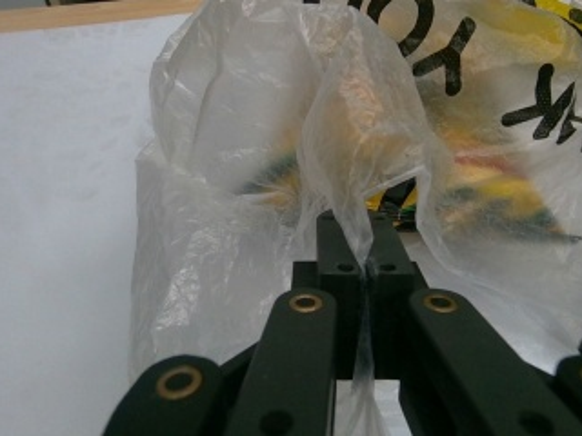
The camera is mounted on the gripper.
Operator: Figure out whether the spot at (x=33, y=249) or the spot at (x=361, y=244) is nearer the camera.
Robot: The spot at (x=361, y=244)
Operator: Can you tell how far the spot at (x=82, y=284) is from the camera? I need it in cm.
Robot: 20.0 cm
Operator: Report the depth value at the spot at (x=351, y=358). I need it in cm.
Robot: 8.2 cm
